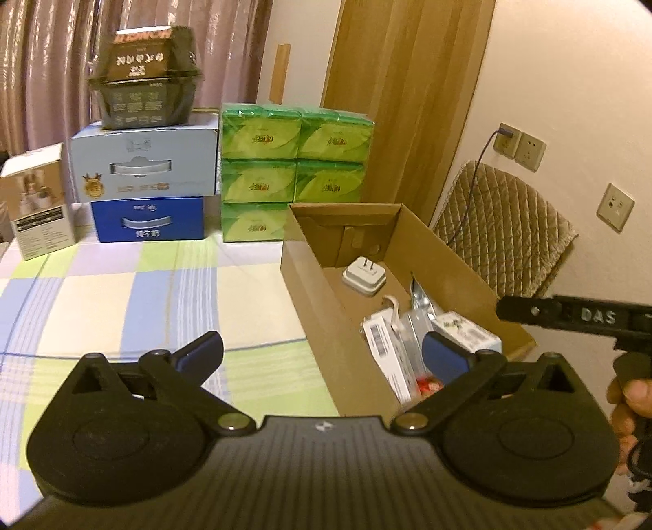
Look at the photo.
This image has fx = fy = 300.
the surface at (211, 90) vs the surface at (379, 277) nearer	the surface at (379, 277)
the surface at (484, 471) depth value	4 centimeters
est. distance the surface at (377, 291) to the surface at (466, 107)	72 centimeters
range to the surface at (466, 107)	81 centimeters
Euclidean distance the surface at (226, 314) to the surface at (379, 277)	25 centimeters
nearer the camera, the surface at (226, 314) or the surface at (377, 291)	the surface at (226, 314)
